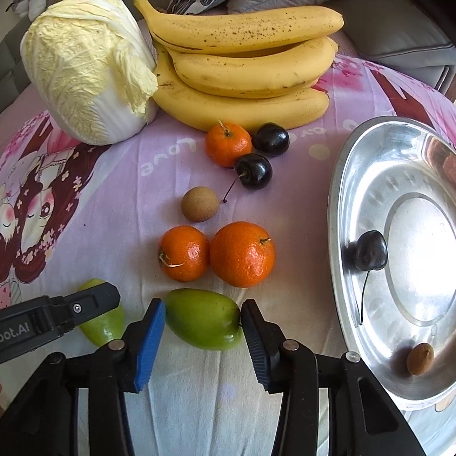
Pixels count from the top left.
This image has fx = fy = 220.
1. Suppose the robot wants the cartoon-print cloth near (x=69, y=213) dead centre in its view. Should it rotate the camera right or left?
left
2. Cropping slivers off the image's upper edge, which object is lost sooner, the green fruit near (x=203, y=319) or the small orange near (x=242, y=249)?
the small orange
